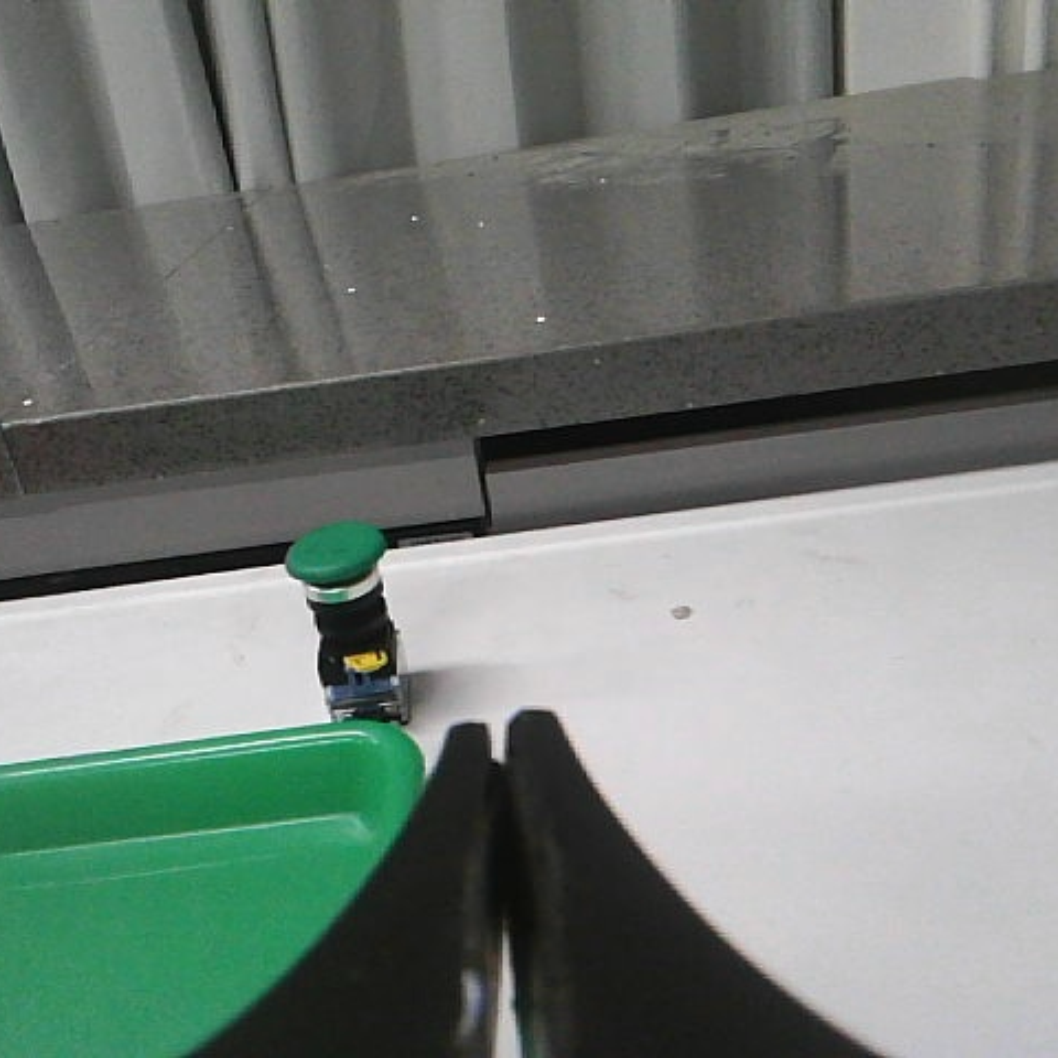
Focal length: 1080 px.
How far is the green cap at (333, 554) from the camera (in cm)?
40.9
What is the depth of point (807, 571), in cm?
48.9
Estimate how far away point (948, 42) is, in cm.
103.4
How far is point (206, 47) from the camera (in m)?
1.071
